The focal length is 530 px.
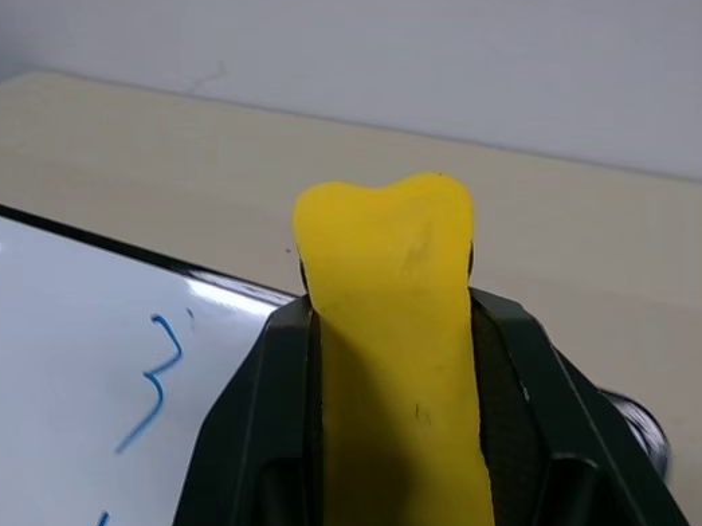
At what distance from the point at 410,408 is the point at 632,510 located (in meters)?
0.035

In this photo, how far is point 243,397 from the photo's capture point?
2.74 inches

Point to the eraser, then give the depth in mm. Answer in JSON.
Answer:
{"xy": [391, 346], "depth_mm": 85}

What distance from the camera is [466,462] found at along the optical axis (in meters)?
0.084

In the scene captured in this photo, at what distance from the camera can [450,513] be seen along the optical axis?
0.267 ft

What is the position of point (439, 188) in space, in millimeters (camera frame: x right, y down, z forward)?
(16, -14, 99)

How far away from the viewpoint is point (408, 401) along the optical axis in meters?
0.085

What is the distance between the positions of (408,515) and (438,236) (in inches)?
1.81

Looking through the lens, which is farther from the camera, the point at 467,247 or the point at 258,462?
the point at 467,247

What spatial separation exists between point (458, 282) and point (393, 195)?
0.021 m

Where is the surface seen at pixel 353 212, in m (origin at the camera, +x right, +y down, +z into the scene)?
(0.000, -0.009, 0.098)

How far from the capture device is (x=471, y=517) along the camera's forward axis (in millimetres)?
81

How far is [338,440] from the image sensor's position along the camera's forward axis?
0.085 metres

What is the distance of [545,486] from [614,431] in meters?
0.011

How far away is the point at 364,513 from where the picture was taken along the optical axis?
8.2cm

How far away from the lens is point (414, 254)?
9.2 centimetres
